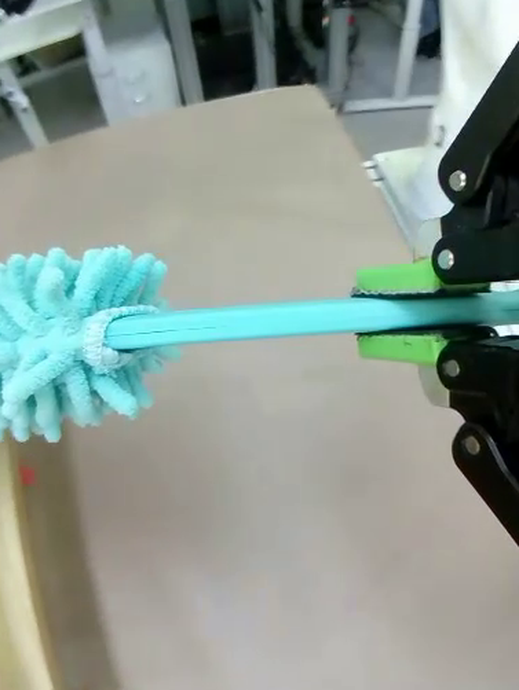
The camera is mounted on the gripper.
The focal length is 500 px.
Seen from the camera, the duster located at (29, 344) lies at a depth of 14 cm.
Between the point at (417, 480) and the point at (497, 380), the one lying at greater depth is the point at (417, 480).
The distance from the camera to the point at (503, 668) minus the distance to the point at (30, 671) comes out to 12 cm.
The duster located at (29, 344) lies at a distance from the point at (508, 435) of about 13 cm.
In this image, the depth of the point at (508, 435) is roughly 10 cm.
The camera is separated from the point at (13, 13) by 39 cm.
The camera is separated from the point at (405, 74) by 187 cm.
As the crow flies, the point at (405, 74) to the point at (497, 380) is 221 cm.
